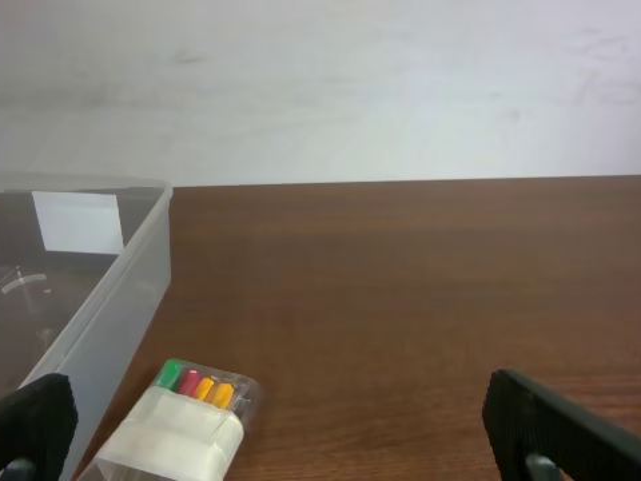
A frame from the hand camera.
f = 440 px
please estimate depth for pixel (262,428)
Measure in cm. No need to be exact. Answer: 28 centimeters
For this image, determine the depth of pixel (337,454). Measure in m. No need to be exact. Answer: 0.27 meters
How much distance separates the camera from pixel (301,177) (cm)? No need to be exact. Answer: 64 centimeters
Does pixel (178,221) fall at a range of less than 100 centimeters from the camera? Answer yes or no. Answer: yes
